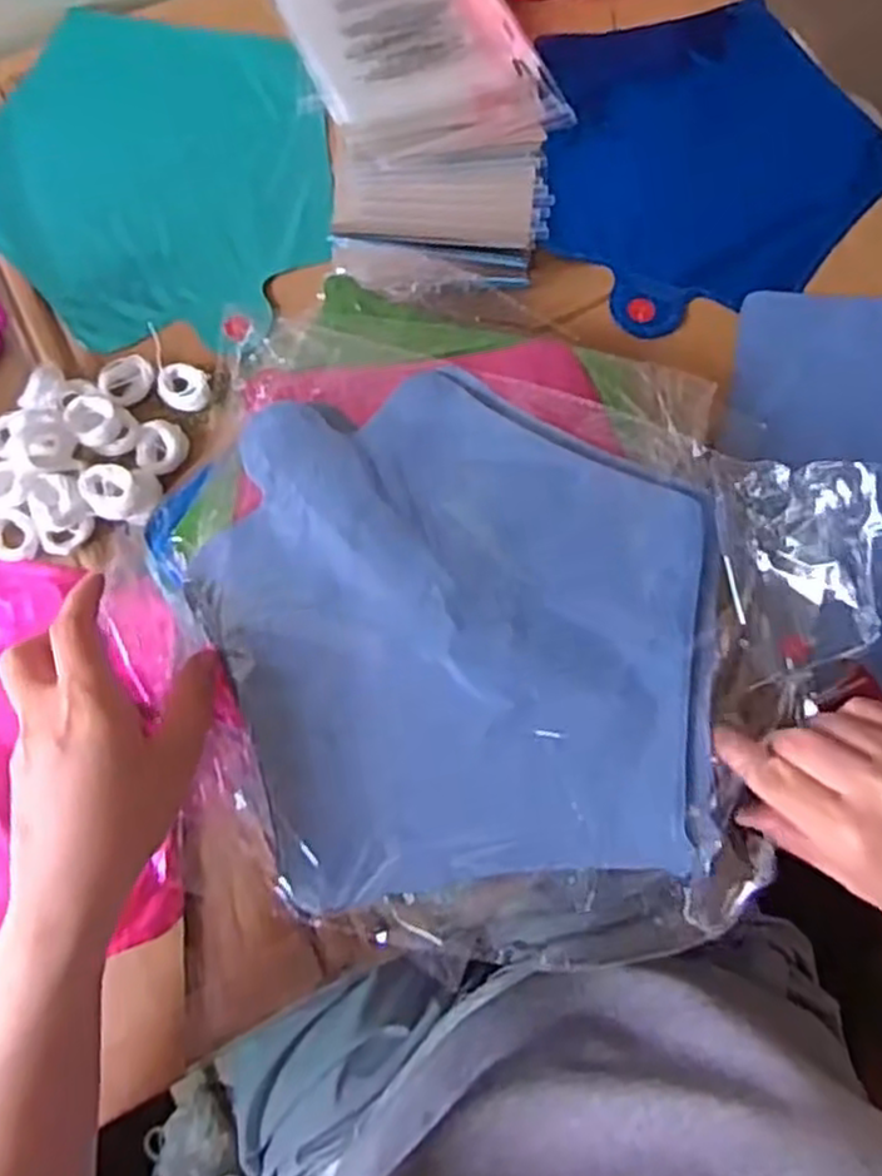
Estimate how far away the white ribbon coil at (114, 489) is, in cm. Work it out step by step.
Endpoints: (79, 491), (163, 491)
Physical size ≈ 4.3 cm
Size in pixels = 163 - 79 = 84 px
Focal length ≈ 880 px
Depth = focal length · physical size / size in pixels = 880 · 4.3 / 84 = 45.0 cm
